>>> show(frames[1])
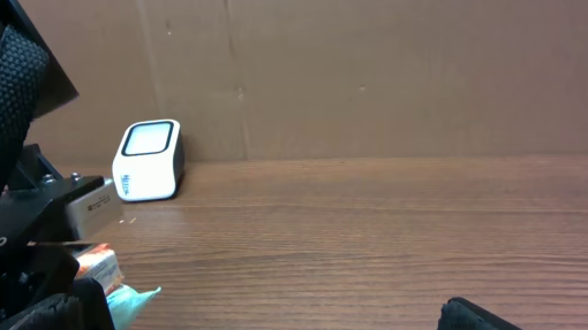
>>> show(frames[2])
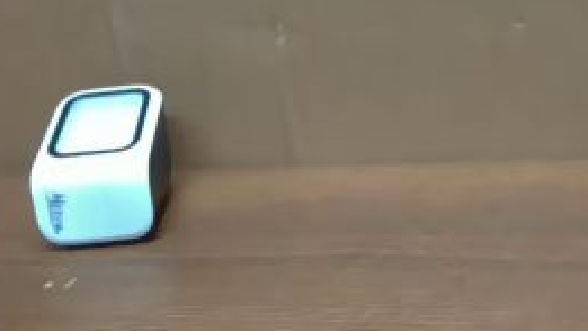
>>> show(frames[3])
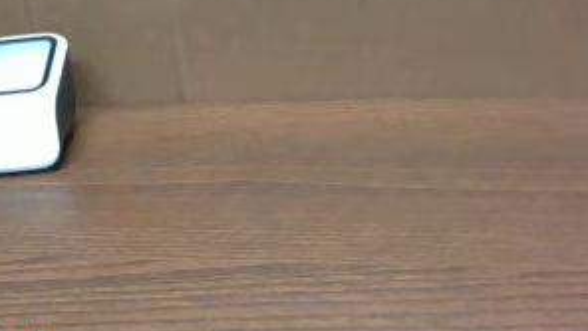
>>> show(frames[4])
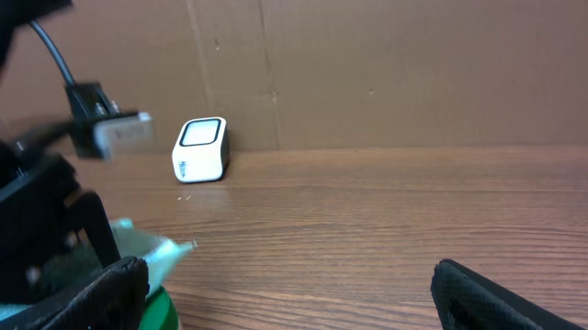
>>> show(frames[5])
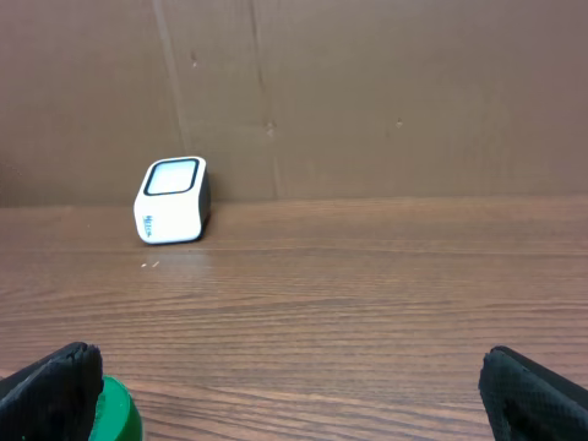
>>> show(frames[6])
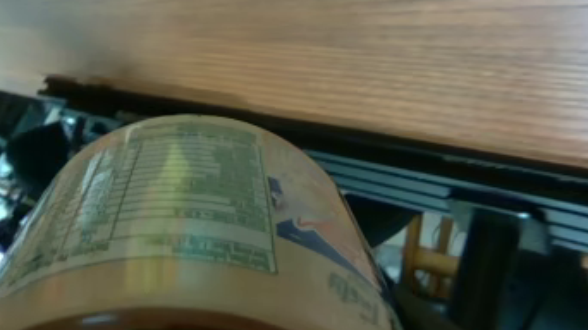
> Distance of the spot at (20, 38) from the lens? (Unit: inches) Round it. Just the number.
17
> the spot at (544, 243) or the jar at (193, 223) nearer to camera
jar at (193, 223)
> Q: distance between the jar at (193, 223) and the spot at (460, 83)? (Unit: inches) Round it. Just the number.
8
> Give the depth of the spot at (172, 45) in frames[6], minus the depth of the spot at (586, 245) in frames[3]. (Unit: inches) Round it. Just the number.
-4
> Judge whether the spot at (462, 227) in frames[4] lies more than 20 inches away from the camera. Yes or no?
no
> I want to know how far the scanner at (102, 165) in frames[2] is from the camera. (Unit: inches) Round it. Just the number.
21
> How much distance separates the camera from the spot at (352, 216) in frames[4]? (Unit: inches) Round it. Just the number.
16
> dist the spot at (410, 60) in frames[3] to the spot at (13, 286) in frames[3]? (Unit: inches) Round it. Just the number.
16
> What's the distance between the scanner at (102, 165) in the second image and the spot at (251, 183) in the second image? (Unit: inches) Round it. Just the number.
6
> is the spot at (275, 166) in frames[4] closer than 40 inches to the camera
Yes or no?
yes
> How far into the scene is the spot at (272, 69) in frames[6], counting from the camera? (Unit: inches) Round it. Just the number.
12
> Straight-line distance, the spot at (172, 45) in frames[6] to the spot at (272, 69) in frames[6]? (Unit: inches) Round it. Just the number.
3
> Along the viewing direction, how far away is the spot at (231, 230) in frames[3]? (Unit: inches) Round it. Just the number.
18
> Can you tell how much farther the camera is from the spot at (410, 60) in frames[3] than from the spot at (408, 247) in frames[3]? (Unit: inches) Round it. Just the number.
7
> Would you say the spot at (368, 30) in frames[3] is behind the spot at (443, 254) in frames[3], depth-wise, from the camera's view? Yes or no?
yes
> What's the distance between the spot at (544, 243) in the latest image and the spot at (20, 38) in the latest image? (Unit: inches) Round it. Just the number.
16
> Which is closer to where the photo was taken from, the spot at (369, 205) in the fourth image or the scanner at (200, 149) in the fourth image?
spot at (369, 205) in the fourth image
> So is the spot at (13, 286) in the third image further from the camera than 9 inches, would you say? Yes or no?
yes
